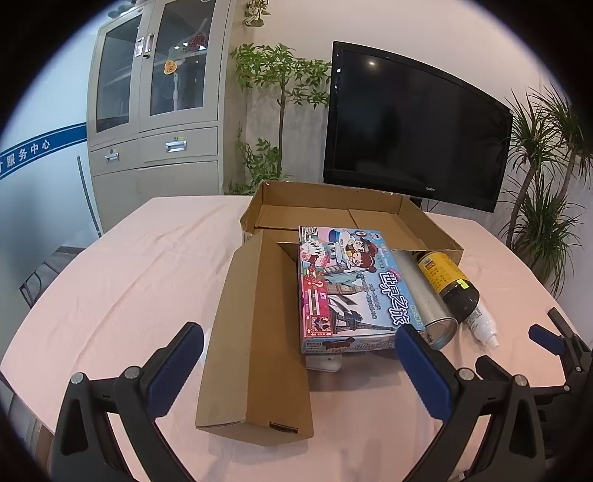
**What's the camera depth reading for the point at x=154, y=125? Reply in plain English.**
The camera is 29.0 inches from the point at x=154, y=125.

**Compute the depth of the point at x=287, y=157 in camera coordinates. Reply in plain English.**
Estimated at 47.0 inches.

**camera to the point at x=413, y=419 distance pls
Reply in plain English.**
7.5 inches, roughly.

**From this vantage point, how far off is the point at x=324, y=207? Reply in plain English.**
It's roughly 24.9 inches from the lens.

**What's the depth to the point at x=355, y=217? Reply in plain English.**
It's 23.6 inches away.

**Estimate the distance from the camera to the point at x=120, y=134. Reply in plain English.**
28.9 inches.

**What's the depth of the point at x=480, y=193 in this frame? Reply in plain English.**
Looks like 35.0 inches.

